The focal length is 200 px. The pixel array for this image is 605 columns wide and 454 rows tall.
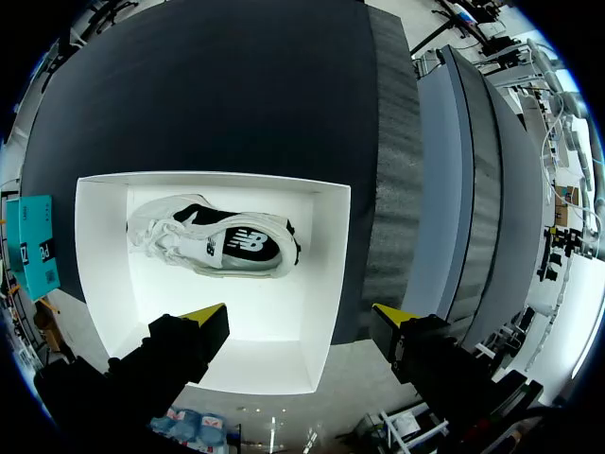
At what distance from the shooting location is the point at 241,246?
0.287 metres

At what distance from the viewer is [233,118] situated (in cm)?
29.5

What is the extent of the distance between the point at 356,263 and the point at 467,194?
1.472 feet

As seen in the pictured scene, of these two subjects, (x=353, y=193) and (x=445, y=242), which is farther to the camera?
(x=445, y=242)

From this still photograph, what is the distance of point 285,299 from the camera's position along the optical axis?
35.4 cm

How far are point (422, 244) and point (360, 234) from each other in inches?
9.55

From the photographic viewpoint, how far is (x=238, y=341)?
347 millimetres

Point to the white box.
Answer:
[95,246]

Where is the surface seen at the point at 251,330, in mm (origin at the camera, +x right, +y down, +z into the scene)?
(-96, 194, 352)

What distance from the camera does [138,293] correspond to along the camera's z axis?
30.1 centimetres

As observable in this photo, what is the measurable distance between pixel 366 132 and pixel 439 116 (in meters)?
0.375

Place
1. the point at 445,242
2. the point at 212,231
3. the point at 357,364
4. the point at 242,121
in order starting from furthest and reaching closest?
the point at 445,242 > the point at 357,364 > the point at 242,121 > the point at 212,231

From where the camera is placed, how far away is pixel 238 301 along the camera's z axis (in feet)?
1.115

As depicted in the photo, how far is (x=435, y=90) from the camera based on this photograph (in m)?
0.455

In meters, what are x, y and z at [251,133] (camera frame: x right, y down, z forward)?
(-0.083, -0.167, 0.305)

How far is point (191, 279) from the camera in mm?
319

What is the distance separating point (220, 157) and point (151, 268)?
24.7 centimetres

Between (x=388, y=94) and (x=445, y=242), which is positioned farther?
(x=445, y=242)
